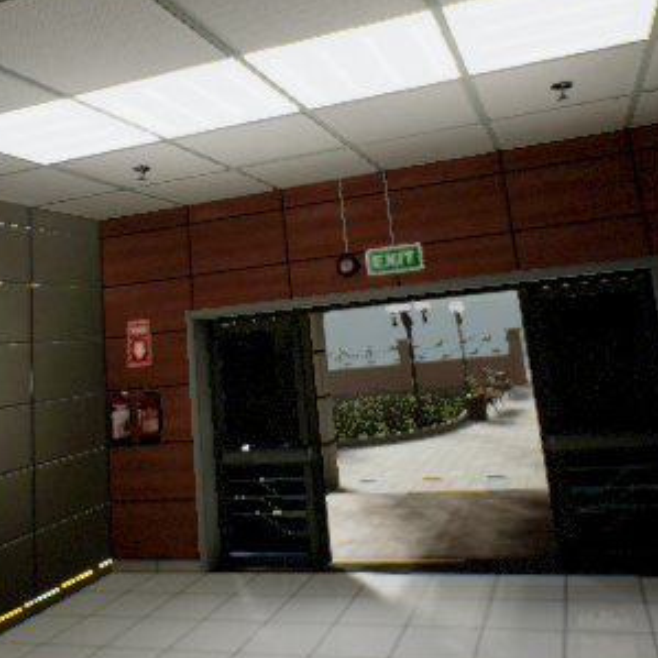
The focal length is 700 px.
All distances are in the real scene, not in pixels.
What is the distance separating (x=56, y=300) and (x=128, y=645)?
2.85 meters

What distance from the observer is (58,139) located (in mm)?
4301

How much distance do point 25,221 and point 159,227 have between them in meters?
1.27

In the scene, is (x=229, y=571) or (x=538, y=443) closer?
(x=229, y=571)

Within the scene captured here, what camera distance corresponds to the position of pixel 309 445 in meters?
6.59

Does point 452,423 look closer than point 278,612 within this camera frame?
No

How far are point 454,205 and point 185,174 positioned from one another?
2.27 metres

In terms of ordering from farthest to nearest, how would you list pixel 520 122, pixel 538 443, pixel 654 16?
pixel 538 443 → pixel 520 122 → pixel 654 16

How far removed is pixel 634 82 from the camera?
14.2ft

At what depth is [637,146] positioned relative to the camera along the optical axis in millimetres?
5460

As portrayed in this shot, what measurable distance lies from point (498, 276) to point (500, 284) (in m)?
0.25

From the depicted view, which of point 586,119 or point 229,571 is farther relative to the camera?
point 229,571

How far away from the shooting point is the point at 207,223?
6.69 m

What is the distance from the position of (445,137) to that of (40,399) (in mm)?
4042

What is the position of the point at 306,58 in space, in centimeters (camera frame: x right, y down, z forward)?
(-11, -139, 338)

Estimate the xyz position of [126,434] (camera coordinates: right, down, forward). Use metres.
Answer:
(-1.88, 0.90, 6.83)

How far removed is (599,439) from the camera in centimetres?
579

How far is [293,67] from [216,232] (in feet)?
10.9

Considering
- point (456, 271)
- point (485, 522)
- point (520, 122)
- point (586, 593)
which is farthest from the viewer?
point (485, 522)

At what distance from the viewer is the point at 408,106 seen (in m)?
4.34

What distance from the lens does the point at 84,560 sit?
6.70 metres

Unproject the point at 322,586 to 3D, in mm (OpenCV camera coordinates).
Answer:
(-56, 1931, 6073)

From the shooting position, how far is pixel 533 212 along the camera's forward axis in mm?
5733
